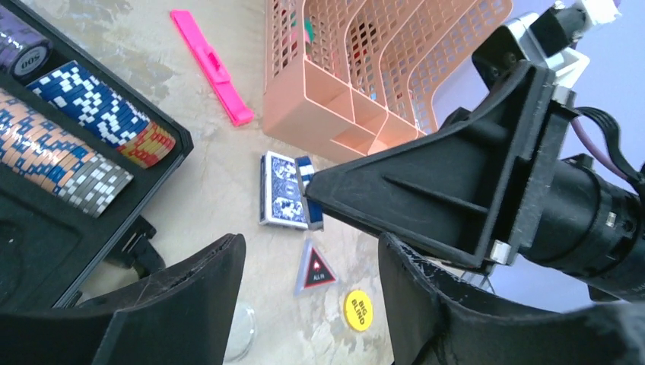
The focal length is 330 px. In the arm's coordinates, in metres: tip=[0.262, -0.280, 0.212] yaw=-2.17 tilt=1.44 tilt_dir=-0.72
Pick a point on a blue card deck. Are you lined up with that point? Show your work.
Blue card deck: at (281, 204)
Spot straight below the gripper: (160, 308)
Offset right in the picture ≈ 0.096 m
Offset up in the picture ≈ 0.127 m
Picture right, in the arm's axes = (cos(yaw), sin(yaw)) = (cos(-2.17), sin(-2.17)) = (-0.564, -0.826)
Picture up, in the arm's axes = (-sin(yaw), cos(yaw)) = (0.826, -0.564)
Move = offset right × picture right + offset up × picture up = 0.096 × (-0.564, -0.826) + 0.127 × (0.826, -0.564) = (0.051, -0.151) m
Target = tip + move = (0.262, -0.280) + (0.051, -0.151) = (0.313, -0.431) m
Length of the move = √(0.051² + (-0.151)²) = 0.159 m
Lined up (within 0.02 m)? 0.159 ≥ 0.02, so no
